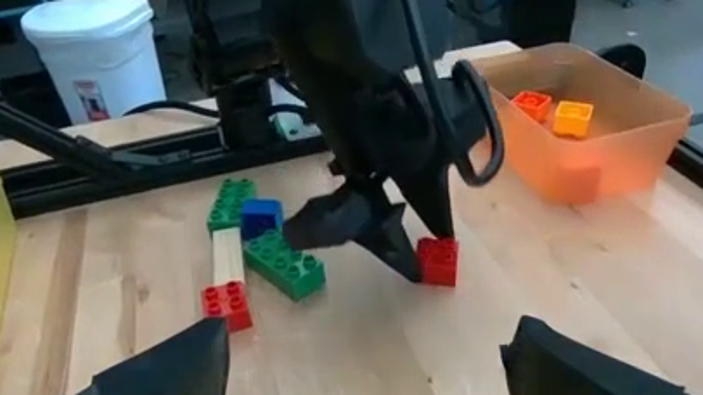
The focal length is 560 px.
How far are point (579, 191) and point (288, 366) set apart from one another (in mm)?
289

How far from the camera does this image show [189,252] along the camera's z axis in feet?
1.561

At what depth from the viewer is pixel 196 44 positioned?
50.0 cm

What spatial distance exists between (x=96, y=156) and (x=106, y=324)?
18.9 cm

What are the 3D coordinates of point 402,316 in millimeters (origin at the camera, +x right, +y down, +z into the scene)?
(36, 86, 402)

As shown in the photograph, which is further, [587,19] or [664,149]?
[587,19]

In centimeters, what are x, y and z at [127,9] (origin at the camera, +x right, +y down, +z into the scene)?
(-78.7, -65.6, 196.4)

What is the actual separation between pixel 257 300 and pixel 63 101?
200.4 centimetres

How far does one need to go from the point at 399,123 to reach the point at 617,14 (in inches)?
133.05

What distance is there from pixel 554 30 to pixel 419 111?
2486mm

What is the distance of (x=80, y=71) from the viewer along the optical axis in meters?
1.982

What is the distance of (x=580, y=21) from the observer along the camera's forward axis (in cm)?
323.2

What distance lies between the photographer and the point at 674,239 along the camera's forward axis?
45.2 centimetres

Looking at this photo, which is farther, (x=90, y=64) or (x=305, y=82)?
(x=90, y=64)

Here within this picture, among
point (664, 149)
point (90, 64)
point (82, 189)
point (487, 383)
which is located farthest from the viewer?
point (90, 64)

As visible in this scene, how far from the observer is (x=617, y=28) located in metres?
3.113

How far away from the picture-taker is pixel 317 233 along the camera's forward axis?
339 mm

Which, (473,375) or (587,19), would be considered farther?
(587,19)

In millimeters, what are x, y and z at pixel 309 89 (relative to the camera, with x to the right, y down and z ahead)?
(-28, -68, 361)

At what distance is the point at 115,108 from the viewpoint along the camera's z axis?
6.789 feet

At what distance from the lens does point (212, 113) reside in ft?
2.177

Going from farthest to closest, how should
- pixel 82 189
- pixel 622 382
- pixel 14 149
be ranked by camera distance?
pixel 14 149 → pixel 82 189 → pixel 622 382

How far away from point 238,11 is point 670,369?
42.2cm
